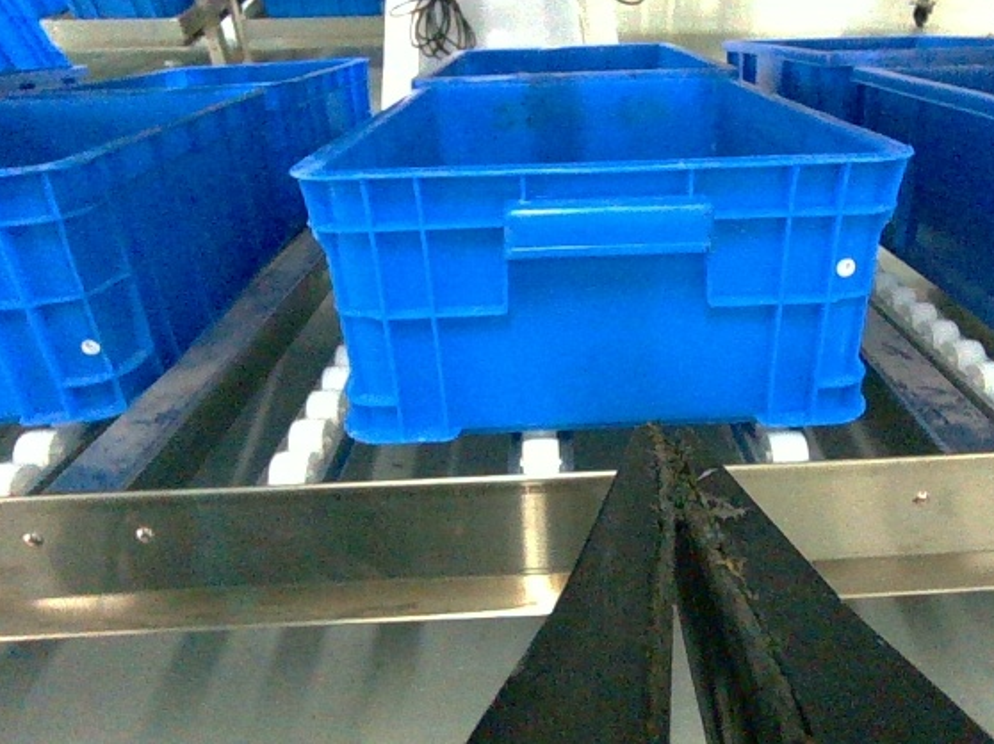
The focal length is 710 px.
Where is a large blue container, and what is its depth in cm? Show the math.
Position in the image: (610, 250)
Edge pixels: (330, 265), (877, 241)
Size in the image = √((877 - 330)² + (265 - 241)²) = 548 px
Real size ≈ 28.2 cm
Distance from the camera = focal length × real size / size in the image = 710 × 28.2 / 548 = 36.5 cm
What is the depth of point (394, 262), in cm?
36.5
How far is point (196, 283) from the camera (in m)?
0.56
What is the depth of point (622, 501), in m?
0.08
